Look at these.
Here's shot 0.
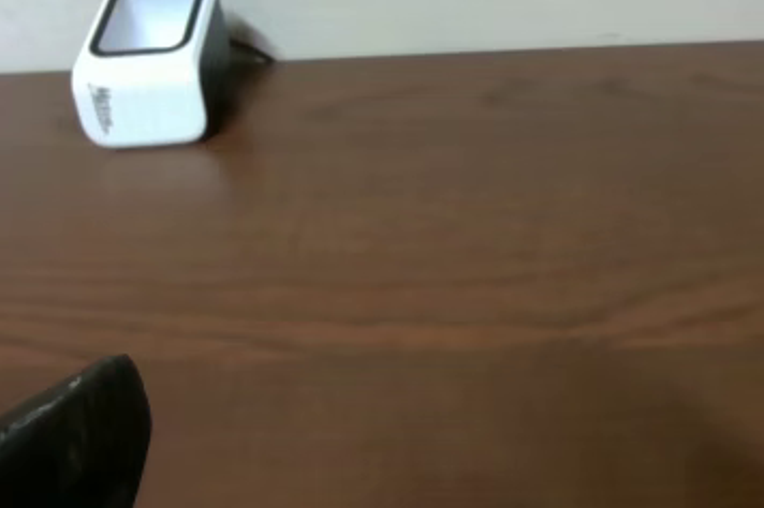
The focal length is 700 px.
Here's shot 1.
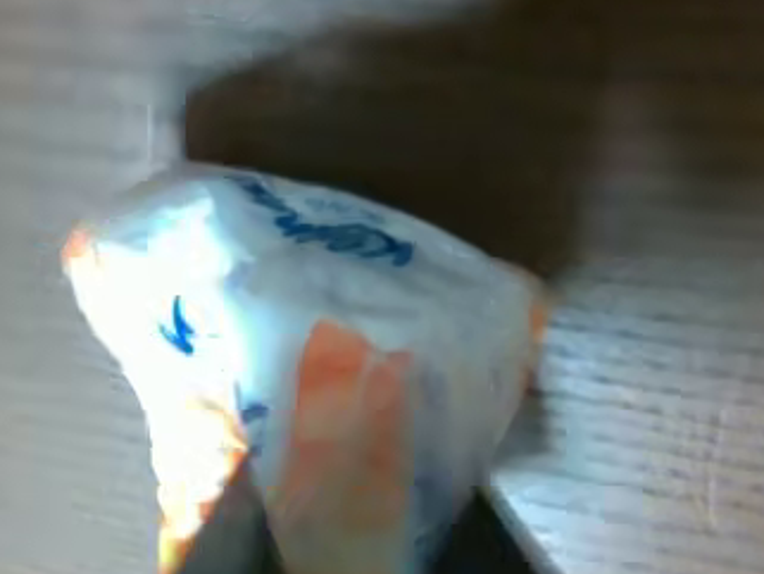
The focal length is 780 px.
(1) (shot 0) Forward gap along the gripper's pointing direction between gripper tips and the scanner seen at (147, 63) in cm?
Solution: Approximately 37.8 cm.
